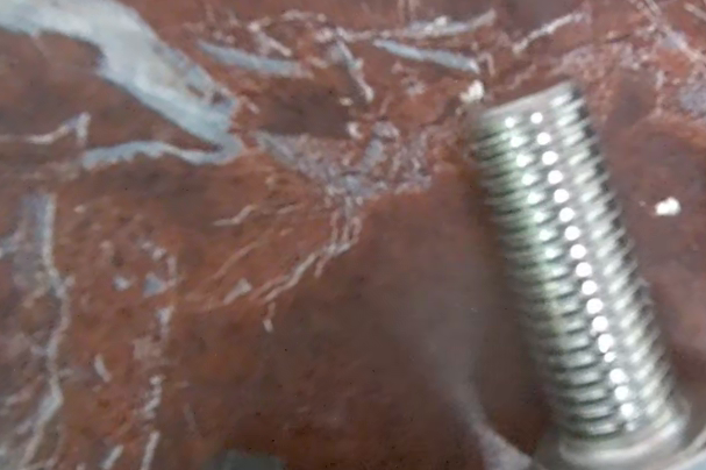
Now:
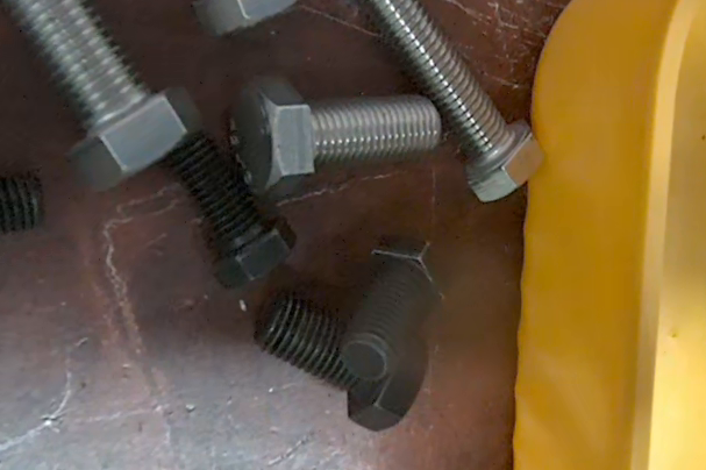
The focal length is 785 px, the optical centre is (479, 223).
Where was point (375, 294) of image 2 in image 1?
out of view
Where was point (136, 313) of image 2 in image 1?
out of view
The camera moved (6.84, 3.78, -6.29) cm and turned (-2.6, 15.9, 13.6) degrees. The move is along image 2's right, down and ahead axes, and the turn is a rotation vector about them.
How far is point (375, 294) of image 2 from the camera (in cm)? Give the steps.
In image 1: out of view, so can't triangulate
Depth ≈ 18.9 cm
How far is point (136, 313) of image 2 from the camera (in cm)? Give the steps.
In image 1: out of view, so can't triangulate
Depth ≈ 17.8 cm
